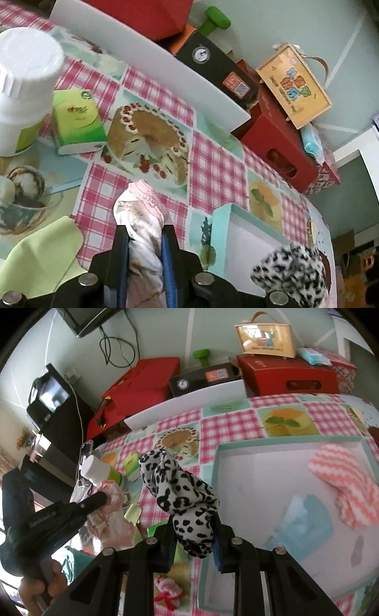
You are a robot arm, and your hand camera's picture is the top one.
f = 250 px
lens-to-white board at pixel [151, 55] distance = 376 mm
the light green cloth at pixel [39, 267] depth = 144 mm
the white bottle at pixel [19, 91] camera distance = 112 mm
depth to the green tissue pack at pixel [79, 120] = 212 mm
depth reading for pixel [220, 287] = 72 mm
